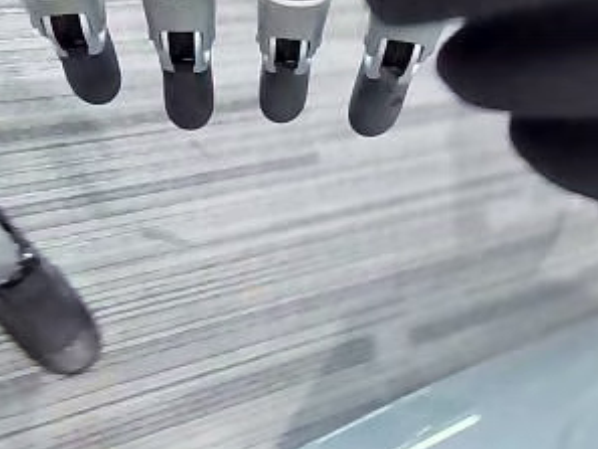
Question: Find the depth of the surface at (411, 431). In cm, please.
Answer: Looking through the camera, the surface at (411, 431) is about 61.4 centimetres away.

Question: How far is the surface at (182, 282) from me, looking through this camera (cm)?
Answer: The z-distance from the camera to the surface at (182, 282) is 61.3 centimetres.

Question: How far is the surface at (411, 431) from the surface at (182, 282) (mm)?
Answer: Going straight from the surface at (411, 431) to the surface at (182, 282) covers 273 millimetres.

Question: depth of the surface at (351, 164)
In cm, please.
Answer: Measured from the camera, the surface at (351, 164) is 68.8 centimetres away.

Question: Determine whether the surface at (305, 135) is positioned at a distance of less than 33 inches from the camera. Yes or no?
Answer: yes

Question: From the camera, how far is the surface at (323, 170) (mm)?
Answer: From where the picture was taken, the surface at (323, 170) is about 675 millimetres away.

